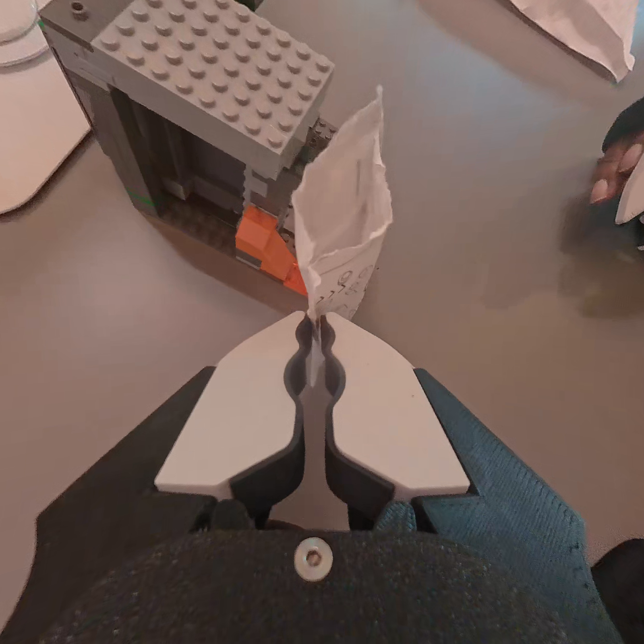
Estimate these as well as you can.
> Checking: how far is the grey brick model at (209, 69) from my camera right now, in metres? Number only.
0.111
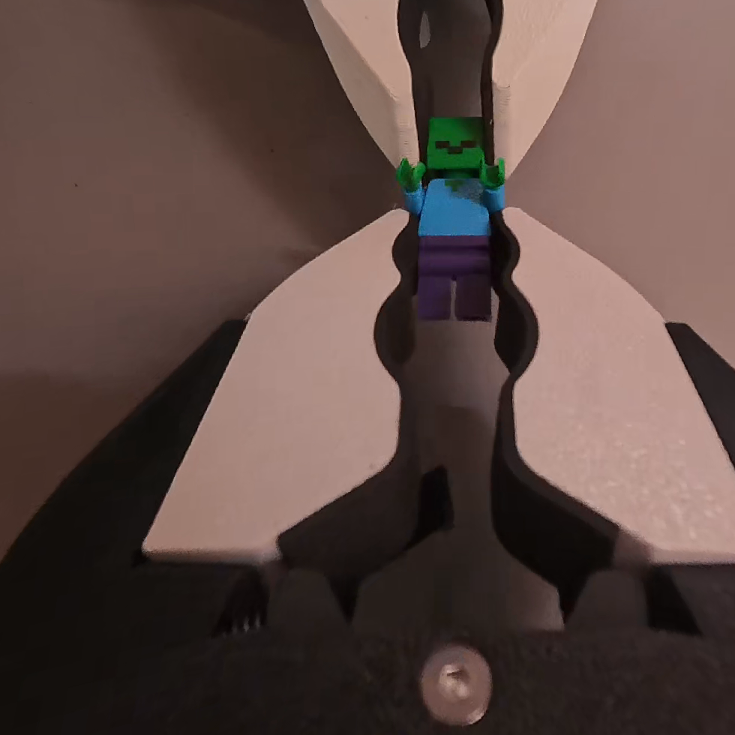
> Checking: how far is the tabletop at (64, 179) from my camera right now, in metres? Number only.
0.193
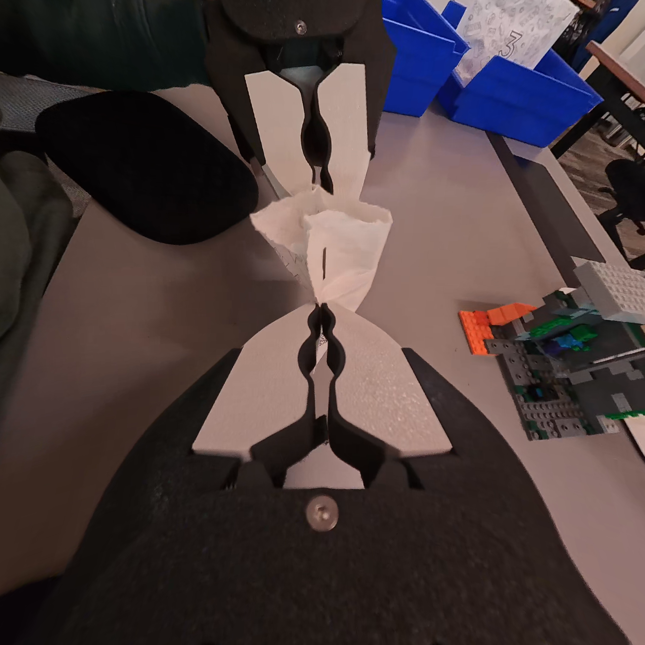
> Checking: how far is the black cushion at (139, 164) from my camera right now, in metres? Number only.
0.228
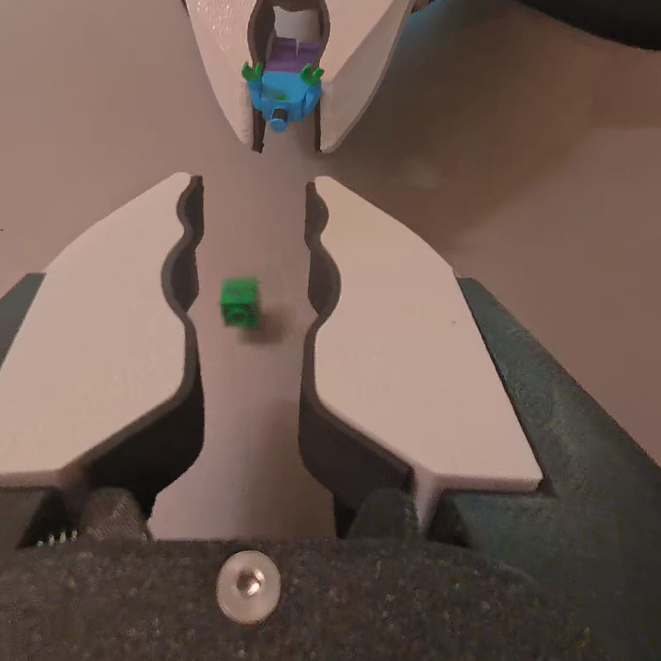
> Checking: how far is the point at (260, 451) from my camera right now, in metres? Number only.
0.172
